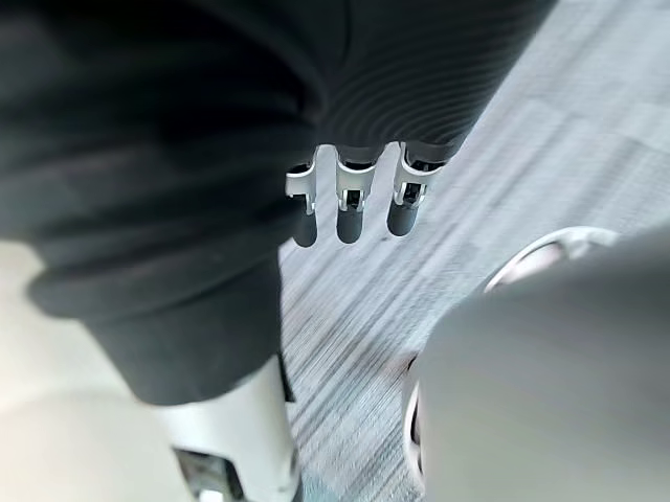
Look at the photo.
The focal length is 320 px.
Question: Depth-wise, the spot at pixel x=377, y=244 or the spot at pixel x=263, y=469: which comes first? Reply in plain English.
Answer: The nearer to the camera, of the spot at pixel x=377, y=244 and the spot at pixel x=263, y=469, is the spot at pixel x=263, y=469.

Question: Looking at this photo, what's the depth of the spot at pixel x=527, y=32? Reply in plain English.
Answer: Measured from the camera, the spot at pixel x=527, y=32 is 2.4 inches away.

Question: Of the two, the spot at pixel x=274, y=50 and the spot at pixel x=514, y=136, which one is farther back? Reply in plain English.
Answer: Of the pair the spot at pixel x=274, y=50 and the spot at pixel x=514, y=136, the one farther out is the spot at pixel x=514, y=136.

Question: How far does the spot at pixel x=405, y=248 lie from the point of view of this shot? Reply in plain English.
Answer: The depth of the spot at pixel x=405, y=248 is 22.6 inches.

